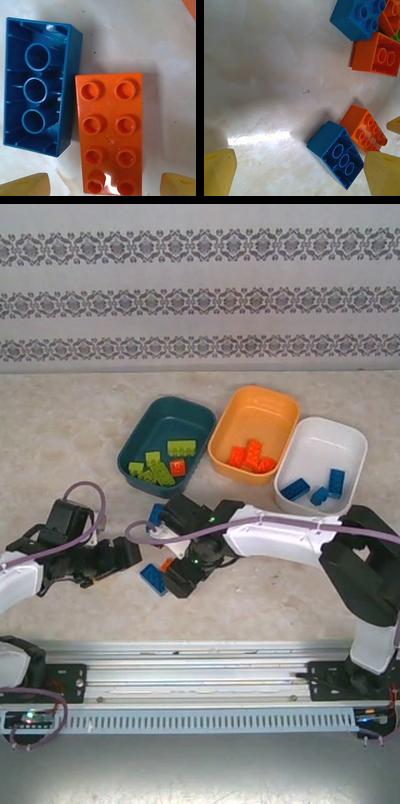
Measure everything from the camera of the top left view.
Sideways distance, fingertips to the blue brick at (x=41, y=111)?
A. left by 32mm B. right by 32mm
A. left by 32mm
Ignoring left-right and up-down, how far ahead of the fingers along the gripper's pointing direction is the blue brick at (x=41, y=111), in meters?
0.014m
